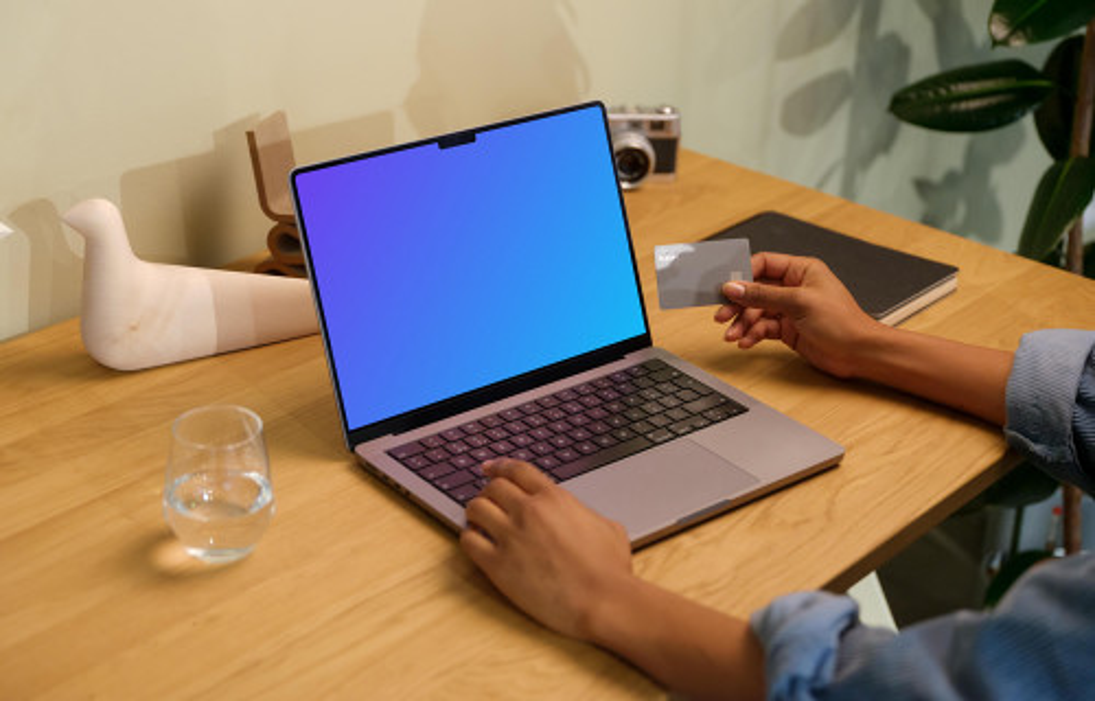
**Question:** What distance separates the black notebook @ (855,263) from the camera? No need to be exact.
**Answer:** 1.5 m

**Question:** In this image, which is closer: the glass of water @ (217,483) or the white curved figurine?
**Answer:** The glass of water

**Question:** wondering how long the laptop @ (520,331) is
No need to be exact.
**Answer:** 0.4 m

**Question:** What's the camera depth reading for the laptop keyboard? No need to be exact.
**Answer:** 1.3 m

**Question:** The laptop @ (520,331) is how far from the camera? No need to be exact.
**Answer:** 1.3 m

